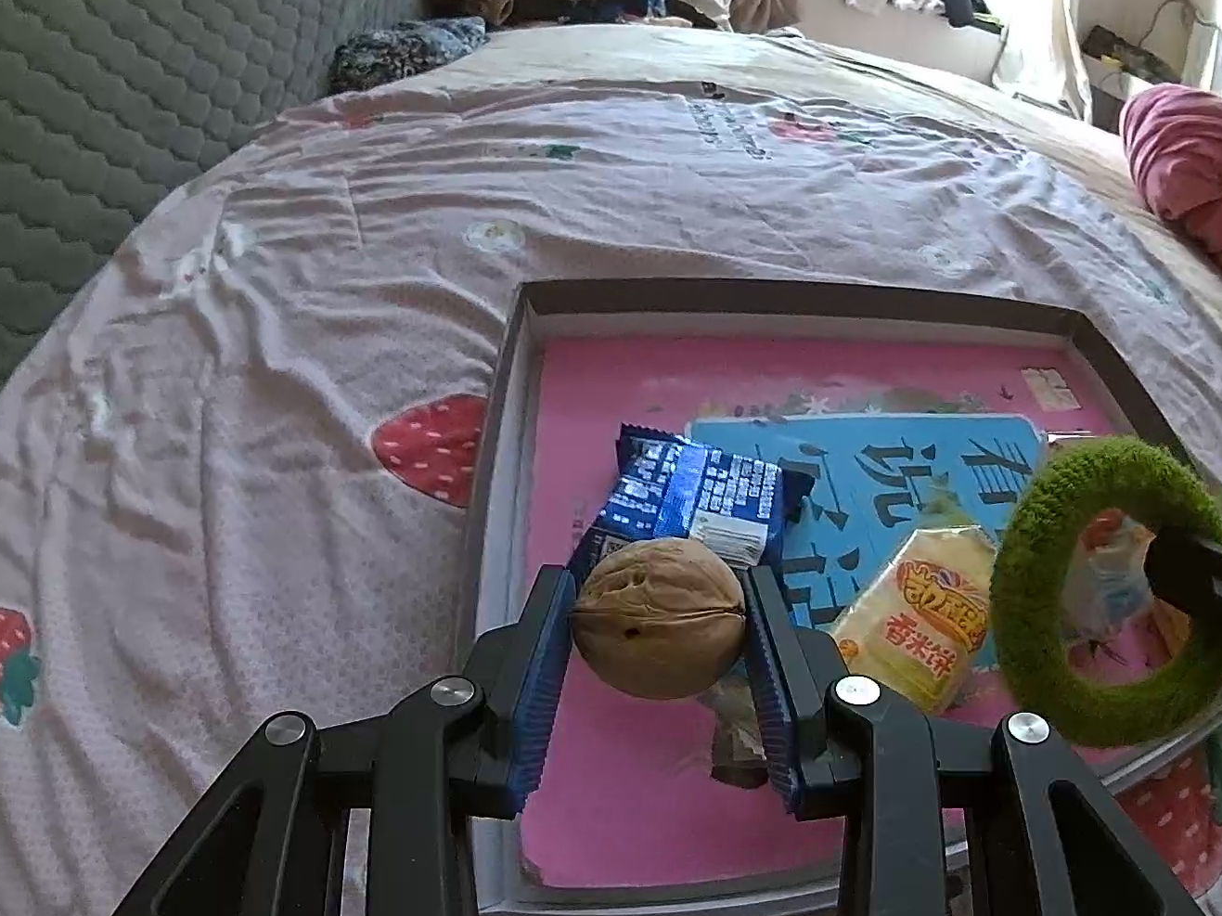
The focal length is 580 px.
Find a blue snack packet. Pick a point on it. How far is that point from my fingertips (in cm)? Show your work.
Where the fingertips would meet: at (660, 583), depth ≈ 13.1 cm
Blue snack packet: at (677, 486), depth ≈ 17.3 cm
Ahead = object depth - fingertip depth = 17.3 - 13.1 = 4.2 cm
Right of the fingertips ≈ 0.5 cm
Down from the fingertips ≈ -1.9 cm
Distance = sqrt(ahead^2 + right^2 + down^2) = sqrt(4.2^2 + 0.5^2 + (-1.9)^2) = 4.6 cm
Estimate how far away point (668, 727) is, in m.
0.145
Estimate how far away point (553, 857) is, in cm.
11.6
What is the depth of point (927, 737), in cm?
6.6
